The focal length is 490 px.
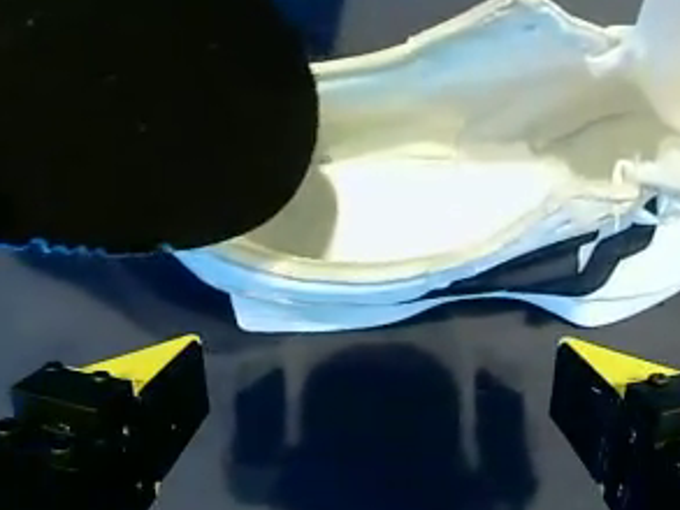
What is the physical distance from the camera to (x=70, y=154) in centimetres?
7.3

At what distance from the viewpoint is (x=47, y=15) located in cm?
6.6

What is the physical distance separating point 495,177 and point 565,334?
0.264 feet

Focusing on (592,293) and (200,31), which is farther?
(592,293)

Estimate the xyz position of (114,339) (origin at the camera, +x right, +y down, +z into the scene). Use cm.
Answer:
(-11.3, 4.6, 22.6)

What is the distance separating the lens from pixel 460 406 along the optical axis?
206mm

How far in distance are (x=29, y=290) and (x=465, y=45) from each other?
251mm

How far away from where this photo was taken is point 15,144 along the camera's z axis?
0.067m

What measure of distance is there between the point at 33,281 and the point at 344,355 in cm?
17.5

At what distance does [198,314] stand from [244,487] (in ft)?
0.280

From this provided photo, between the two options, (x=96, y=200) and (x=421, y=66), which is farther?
(x=421, y=66)

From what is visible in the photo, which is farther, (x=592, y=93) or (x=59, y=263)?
(x=59, y=263)

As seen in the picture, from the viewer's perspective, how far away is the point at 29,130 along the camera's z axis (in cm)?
6.8

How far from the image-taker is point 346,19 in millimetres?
247

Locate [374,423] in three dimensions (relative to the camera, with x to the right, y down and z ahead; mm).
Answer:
(14, 75, 209)

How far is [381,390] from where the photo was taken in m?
0.211

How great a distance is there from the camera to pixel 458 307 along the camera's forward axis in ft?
0.703

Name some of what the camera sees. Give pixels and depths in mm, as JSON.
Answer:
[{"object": "shoe", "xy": [534, 156], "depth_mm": 202}]
